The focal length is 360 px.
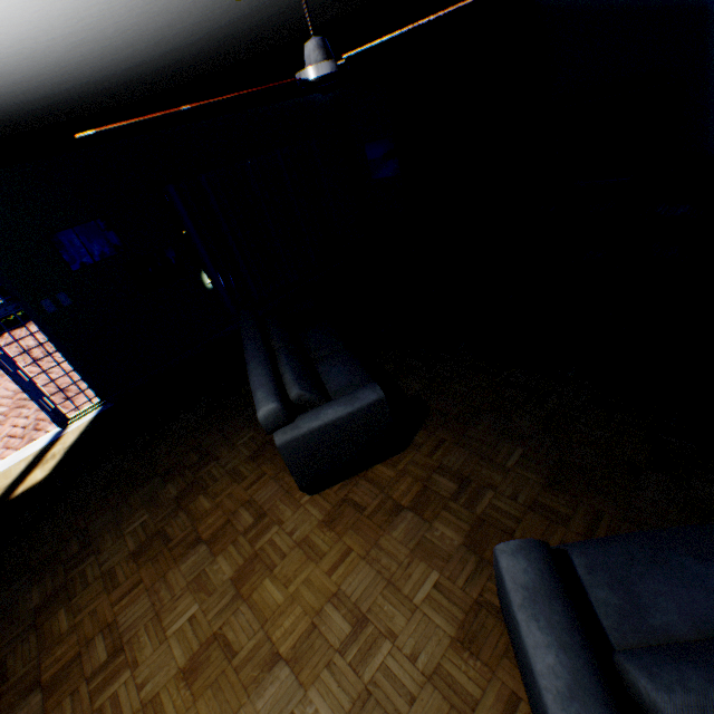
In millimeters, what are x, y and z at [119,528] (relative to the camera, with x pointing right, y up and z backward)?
(-2285, -1651, -3441)

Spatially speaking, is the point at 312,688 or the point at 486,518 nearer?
the point at 312,688

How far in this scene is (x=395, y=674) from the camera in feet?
6.61

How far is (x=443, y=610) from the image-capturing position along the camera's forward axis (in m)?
2.21

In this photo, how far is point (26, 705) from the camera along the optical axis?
238cm

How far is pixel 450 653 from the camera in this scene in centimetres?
203

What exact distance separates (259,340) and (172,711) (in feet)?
9.14

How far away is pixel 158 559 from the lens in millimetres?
3041

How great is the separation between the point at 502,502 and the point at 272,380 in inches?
80.4

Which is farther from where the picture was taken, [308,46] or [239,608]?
[239,608]

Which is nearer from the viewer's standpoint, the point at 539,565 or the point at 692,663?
the point at 692,663

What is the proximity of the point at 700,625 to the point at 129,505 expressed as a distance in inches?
171

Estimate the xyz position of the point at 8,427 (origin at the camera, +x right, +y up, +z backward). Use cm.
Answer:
(-590, -120, -604)

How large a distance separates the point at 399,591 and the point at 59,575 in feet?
10.1

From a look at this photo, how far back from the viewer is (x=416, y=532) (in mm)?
2652

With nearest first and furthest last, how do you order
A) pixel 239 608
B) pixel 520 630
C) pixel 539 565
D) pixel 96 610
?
pixel 520 630 < pixel 539 565 < pixel 239 608 < pixel 96 610

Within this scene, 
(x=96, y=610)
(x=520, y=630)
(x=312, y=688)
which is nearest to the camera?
(x=520, y=630)

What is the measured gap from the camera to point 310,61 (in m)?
1.47

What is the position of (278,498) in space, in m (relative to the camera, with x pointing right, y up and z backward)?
(-0.72, -1.28, -3.25)

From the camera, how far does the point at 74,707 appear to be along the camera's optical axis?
229cm

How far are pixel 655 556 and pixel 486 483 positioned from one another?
1226mm

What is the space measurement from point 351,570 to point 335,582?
14 cm

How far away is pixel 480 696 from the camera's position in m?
1.86
